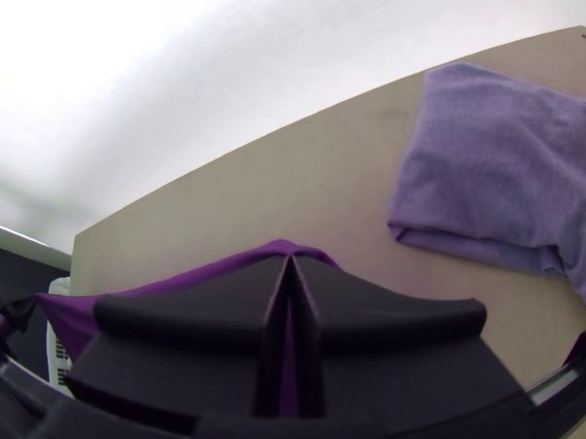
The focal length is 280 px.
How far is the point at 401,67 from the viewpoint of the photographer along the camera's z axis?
28.5 centimetres

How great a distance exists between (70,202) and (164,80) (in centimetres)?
49.2

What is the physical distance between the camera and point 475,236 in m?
0.174

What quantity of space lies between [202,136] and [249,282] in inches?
14.36

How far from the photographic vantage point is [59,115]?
0.292 metres

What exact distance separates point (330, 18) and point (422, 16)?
107 mm

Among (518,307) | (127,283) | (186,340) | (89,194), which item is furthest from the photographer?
(89,194)

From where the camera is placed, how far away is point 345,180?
260 mm

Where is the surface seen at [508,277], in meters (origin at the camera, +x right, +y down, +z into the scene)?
(0.162, 0.050, 0.163)

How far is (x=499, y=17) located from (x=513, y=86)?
172 mm

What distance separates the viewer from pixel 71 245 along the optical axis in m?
0.823

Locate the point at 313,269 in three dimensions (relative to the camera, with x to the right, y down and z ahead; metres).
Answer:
(0.006, 0.014, 0.079)

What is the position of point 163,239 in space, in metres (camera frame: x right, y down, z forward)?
(-0.193, 0.034, 0.389)

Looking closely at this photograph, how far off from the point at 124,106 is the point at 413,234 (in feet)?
1.248

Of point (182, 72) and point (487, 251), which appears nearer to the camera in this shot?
point (487, 251)

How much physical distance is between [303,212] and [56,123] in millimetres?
411

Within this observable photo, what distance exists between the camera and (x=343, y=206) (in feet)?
0.836

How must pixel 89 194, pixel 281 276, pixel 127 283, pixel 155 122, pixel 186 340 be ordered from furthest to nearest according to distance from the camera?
pixel 89 194, pixel 127 283, pixel 155 122, pixel 281 276, pixel 186 340

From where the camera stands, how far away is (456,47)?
249mm

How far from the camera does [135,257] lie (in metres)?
0.424

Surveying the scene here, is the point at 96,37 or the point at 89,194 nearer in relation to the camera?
the point at 96,37

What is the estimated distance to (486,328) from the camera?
16.3 cm

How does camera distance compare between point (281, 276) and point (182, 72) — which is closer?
point (281, 276)
